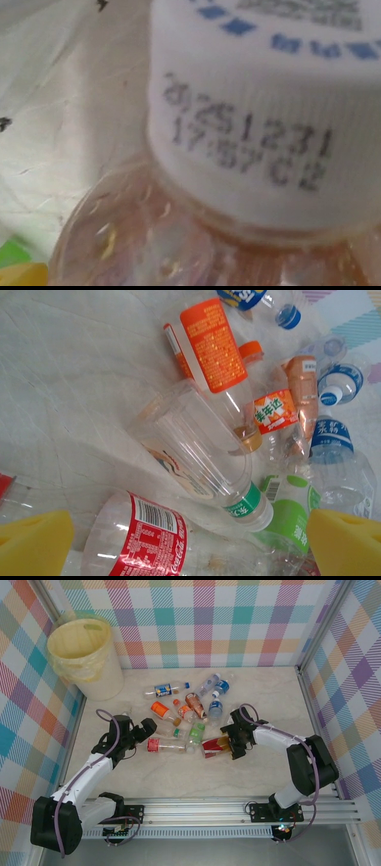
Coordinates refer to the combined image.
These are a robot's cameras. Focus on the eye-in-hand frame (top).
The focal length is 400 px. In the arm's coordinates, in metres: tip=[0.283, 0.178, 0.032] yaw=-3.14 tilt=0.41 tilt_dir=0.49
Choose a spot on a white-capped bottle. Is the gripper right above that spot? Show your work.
White-capped bottle: at (297, 87)
Spot straight below the gripper: (265, 211)
Gap right in the picture ≈ 0.011 m
Gap up in the picture ≈ 0.059 m
Picture right, in the arm's axes = (cos(yaw), sin(yaw)) = (cos(-3.14), sin(-3.14)) = (-1.000, -0.002)
Picture up, in the arm's axes = (-sin(yaw), cos(yaw)) = (0.002, -1.000)
Move = gap right × picture right + gap up × picture up = 0.011 × (-1.000, -0.002) + 0.059 × (0.002, -1.000) = (-0.011, -0.059) m
Goal = tip + move = (0.283, 0.178) + (-0.011, -0.059) = (0.272, 0.119) m
Length of the move = √((-0.011)² + (-0.059)²) = 0.060 m
Lined up (within 0.02 m)? 0.060 ≥ 0.02, so no
